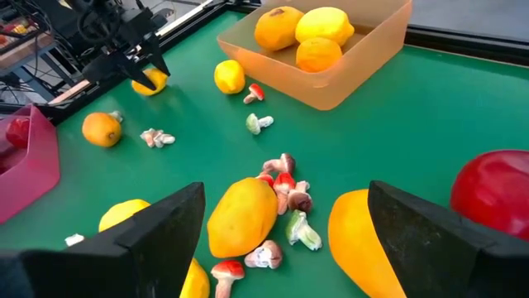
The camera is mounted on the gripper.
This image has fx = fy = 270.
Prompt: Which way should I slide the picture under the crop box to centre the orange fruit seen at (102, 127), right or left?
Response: right

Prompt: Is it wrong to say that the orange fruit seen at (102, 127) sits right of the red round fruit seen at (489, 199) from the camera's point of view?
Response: yes

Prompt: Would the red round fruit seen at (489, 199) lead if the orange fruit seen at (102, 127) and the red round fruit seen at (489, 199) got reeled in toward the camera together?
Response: yes

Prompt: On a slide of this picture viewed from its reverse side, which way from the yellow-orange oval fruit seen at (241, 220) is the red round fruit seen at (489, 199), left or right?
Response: left

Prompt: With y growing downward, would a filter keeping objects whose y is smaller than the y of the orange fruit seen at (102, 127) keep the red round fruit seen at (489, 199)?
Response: no

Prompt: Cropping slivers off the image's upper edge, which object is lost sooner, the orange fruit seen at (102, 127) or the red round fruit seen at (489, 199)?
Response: the orange fruit

